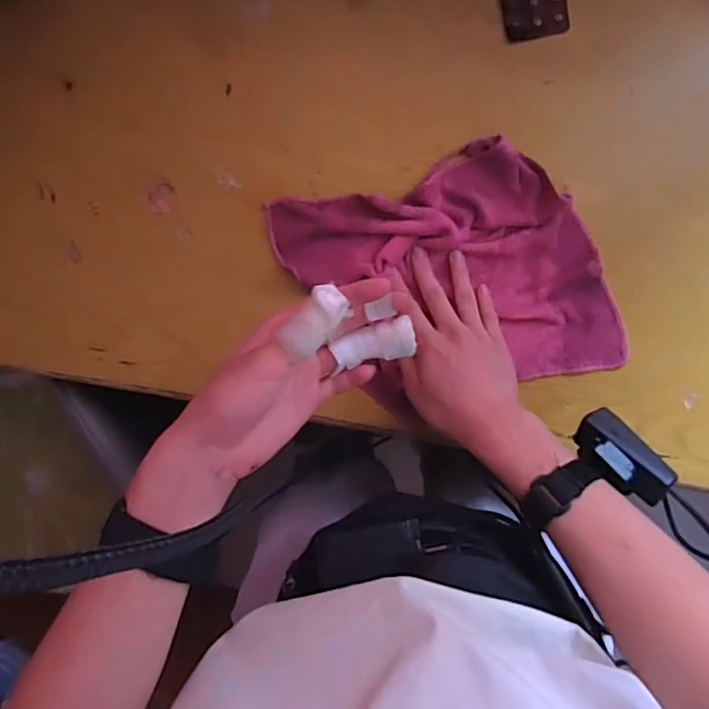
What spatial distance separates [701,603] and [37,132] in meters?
0.664

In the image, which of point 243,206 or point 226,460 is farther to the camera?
point 243,206

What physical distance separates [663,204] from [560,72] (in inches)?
6.06

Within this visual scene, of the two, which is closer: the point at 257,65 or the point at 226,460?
the point at 226,460

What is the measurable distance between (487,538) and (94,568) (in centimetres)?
38.1

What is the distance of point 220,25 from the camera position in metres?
0.495

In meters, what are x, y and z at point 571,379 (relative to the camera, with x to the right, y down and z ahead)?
(0.202, 0.020, 0.519)

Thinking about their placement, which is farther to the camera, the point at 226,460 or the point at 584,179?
the point at 584,179

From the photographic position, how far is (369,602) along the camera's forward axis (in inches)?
14.07

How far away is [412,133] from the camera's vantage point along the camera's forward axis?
0.506m

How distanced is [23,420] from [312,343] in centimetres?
79.3

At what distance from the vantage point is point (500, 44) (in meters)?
0.479

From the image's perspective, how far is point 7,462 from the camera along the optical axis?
0.910 meters

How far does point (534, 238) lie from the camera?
0.493 m

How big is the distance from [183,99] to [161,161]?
6.4cm

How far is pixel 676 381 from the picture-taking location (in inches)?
20.23

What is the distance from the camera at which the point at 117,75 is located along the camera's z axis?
1.692 feet

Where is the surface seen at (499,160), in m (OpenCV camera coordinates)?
(0.130, -0.178, 0.482)

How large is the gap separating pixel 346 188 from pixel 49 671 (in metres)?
0.421

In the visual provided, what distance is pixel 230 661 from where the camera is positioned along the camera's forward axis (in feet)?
1.232

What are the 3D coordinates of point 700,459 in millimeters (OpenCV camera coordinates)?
(317, 92, 521)
